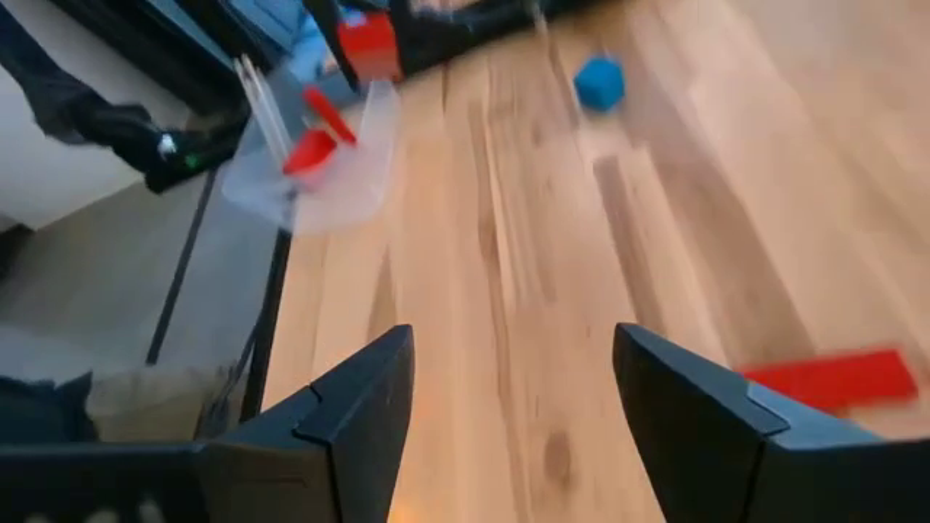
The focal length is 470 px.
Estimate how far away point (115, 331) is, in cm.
211.7
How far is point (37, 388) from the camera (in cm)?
46.6
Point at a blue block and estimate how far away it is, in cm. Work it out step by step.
Pixel: (599, 86)
Opposite edges: (583, 67), (617, 101)
Span in pixels = √((617 - 583)² + (101 - 67)²) = 48 px
Physical span ≈ 4.1 cm
Depth = focal length × physical span / span in pixels = 470 × 4.1 / 48 = 40.1 cm
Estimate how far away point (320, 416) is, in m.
0.065
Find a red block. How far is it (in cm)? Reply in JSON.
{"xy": [834, 384], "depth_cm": 23.5}
